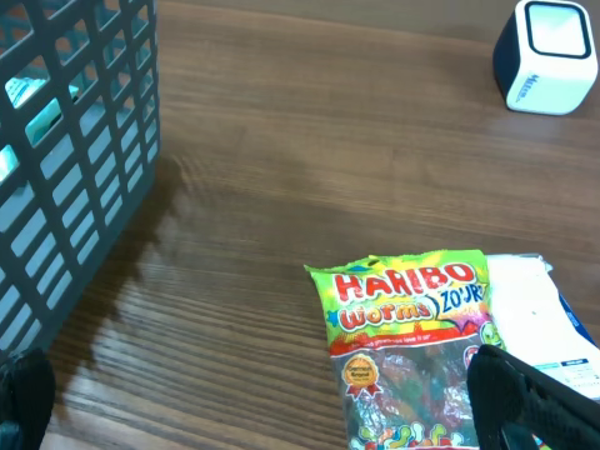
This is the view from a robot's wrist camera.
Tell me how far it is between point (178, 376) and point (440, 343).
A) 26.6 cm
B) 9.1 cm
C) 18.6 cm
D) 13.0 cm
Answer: C
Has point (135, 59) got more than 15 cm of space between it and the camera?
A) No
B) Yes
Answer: B
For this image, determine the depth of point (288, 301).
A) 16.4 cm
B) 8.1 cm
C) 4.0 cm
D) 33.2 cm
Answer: D
